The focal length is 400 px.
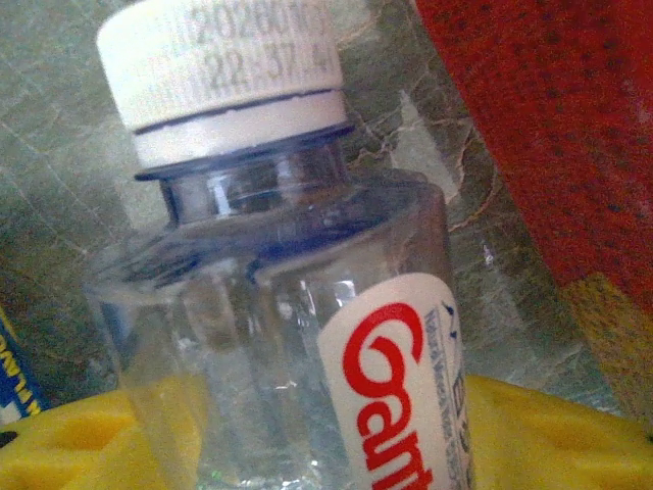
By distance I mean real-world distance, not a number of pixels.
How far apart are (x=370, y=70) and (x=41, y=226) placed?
0.084 metres

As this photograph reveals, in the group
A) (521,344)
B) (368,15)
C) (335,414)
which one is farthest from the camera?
(521,344)

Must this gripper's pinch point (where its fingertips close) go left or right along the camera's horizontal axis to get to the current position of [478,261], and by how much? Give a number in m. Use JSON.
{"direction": "right", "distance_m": 0.035}

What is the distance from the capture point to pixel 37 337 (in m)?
0.104

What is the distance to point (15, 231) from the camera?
0.094 m

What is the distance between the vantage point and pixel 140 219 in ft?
0.303

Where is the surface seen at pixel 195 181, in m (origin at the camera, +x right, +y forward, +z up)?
(-0.020, 0.060, 0.009)

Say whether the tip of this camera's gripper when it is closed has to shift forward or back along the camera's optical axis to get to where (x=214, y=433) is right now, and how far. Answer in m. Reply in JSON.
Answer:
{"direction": "back", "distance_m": 0.038}

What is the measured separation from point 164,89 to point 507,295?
8.7 cm

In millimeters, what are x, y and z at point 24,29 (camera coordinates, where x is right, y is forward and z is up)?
(-62, 80, 43)

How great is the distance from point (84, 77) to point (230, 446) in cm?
7.9

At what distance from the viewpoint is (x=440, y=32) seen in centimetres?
7.7

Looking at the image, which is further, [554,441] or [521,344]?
[521,344]

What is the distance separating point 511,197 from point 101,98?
0.307 feet

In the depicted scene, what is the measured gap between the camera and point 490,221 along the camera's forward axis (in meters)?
0.093

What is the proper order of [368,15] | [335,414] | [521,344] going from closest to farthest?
[335,414]
[368,15]
[521,344]

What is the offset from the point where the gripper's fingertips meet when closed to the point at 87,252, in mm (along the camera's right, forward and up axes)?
(-59, 2, 33)

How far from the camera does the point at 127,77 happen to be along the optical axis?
0.055 m

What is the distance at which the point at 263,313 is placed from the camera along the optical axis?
4.9 centimetres

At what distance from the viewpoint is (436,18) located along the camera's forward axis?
2.97 inches

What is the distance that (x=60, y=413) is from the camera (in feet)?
0.226

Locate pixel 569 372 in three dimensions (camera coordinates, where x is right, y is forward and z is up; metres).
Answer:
(0.063, 0.105, -0.035)

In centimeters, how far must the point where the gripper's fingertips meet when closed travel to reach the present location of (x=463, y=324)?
3.7

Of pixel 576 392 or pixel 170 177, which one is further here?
pixel 576 392

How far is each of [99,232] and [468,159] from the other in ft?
0.285

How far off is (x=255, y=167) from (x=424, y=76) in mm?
45

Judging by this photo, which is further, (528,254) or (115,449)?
(528,254)
